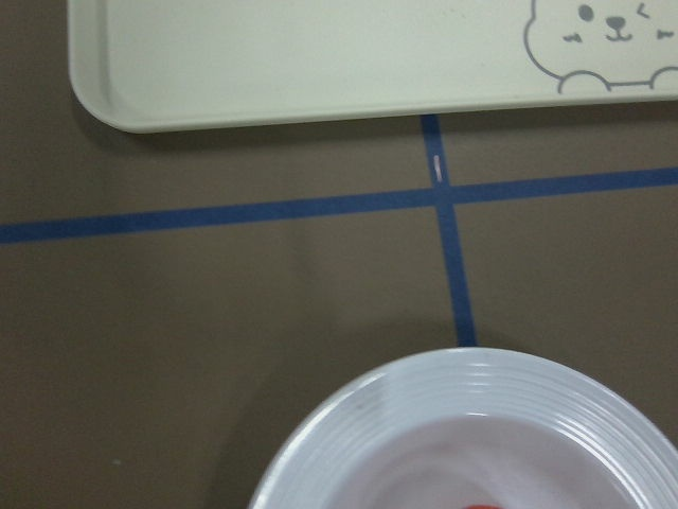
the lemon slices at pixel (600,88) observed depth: no lemon slices in this image
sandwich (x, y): no sandwich visible
